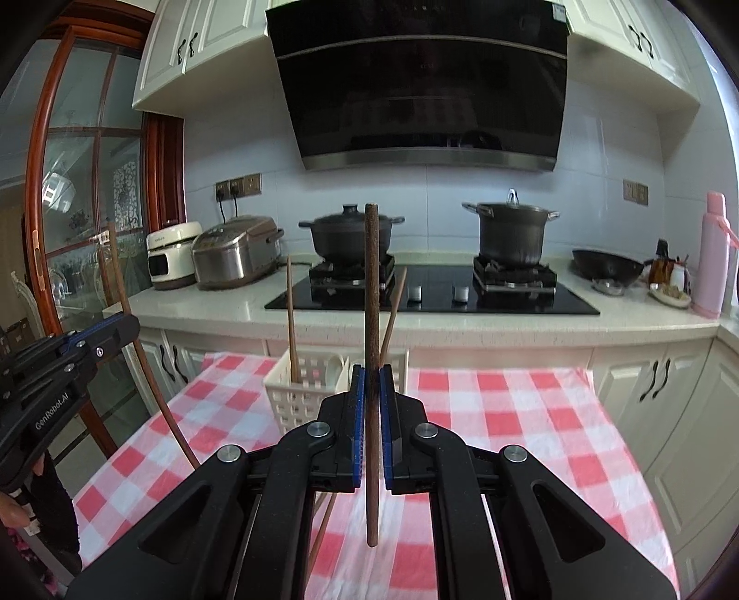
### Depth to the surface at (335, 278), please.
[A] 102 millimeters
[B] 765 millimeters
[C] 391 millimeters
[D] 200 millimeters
B

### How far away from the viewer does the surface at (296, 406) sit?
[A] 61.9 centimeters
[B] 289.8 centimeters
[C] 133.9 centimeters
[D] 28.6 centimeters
D

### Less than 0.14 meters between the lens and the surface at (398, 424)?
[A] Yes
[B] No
A

